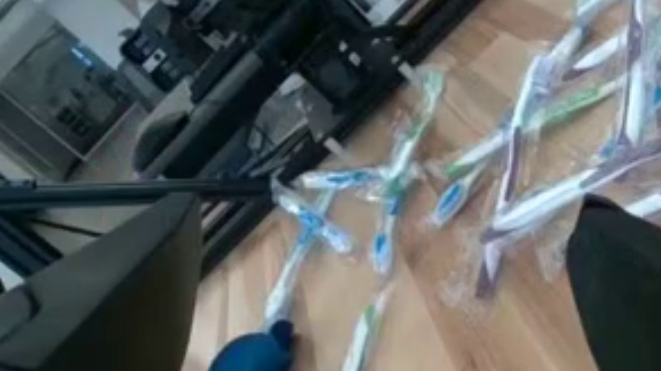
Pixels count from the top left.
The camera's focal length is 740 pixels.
Comparing how far pixel 245,206 and pixel 426,283 are from the camera, the farther is pixel 245,206.
Looking at pixel 243,236 and pixel 501,82, the camera sits closer to pixel 501,82.
Pixel 73,369 sits 67 mm from the camera.
Of pixel 596,130 and pixel 82,324, the lower depth value goes to pixel 82,324.
